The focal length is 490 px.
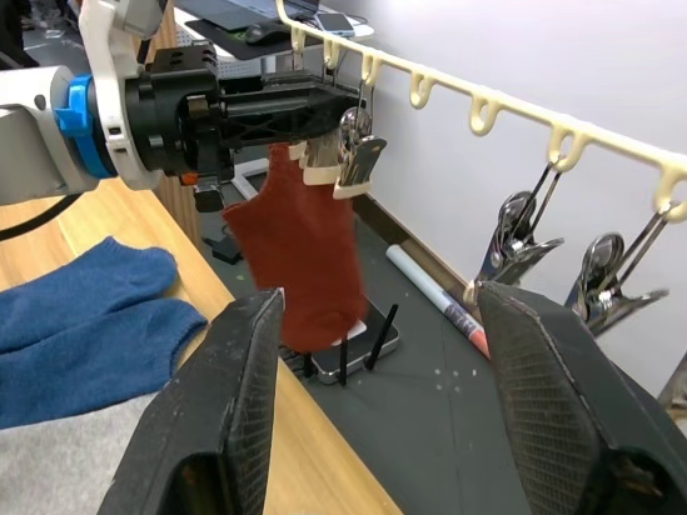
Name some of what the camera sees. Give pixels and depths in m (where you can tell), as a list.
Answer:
- metal clip (359, 159): 0.273 m
- hanging rust red sock (300, 258)

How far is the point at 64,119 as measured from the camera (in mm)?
227

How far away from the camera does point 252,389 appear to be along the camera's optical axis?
0.072 meters

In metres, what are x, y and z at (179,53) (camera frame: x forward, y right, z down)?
(0.250, -0.085, -0.106)

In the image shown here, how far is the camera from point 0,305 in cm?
42.0

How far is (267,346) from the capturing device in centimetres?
8.4

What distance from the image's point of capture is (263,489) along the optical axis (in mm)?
78

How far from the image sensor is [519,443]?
8.4cm

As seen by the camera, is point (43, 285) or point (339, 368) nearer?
point (43, 285)

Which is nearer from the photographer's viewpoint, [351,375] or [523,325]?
[523,325]

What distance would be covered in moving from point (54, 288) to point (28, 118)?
263 millimetres

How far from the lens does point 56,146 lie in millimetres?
235

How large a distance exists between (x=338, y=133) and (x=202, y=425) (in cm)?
22.7

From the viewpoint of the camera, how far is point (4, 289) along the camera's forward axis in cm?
45.8

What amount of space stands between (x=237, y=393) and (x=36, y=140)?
225mm

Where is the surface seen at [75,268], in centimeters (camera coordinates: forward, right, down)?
(46.4, -25.7, 1.0)

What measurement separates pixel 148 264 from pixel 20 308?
112 millimetres

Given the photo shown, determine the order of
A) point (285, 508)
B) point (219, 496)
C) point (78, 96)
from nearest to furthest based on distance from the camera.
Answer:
point (219, 496) → point (78, 96) → point (285, 508)
